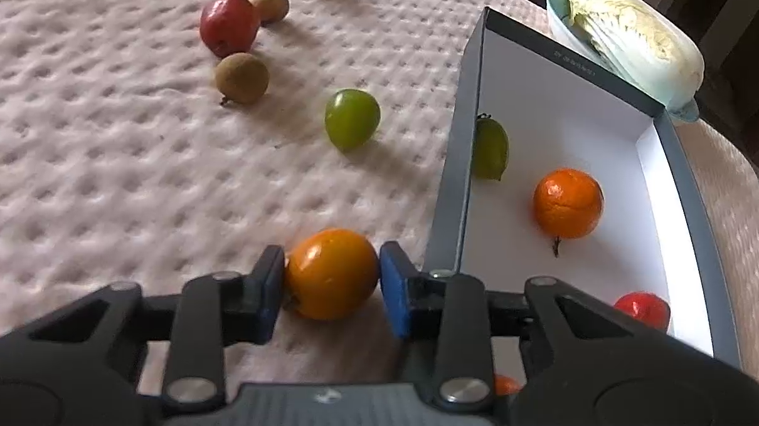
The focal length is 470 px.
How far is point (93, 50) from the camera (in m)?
0.227
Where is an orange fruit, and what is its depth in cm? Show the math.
Pixel: (330, 282)
Edge pixels: (331, 228), (331, 321)
Apparent span = 321 - 228 = 93 px
True span ~ 2.9 cm
Distance = focal length * true span / apparent span = 470 * 2.9 / 93 = 14.7 cm
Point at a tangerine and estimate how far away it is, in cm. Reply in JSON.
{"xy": [567, 203], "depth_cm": 20.5}
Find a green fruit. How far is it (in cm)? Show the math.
Pixel: (490, 150)
Edge pixels: (487, 180), (494, 119)
Apparent span = sqrt((494 - 487)**2 + (180 - 119)**2) = 61 px
True span ~ 3.2 cm
Distance = focal length * true span / apparent span = 470 * 3.2 / 61 = 24.7 cm
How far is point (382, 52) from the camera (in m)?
0.303
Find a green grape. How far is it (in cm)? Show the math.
Pixel: (352, 118)
Edge pixels: (329, 140), (373, 96)
Apparent span = sqrt((373 - 329)**2 + (140 - 96)**2) = 62 px
True span ~ 3.0 cm
Distance = focal length * true span / apparent span = 470 * 3.0 / 62 = 22.7 cm
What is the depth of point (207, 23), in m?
0.241
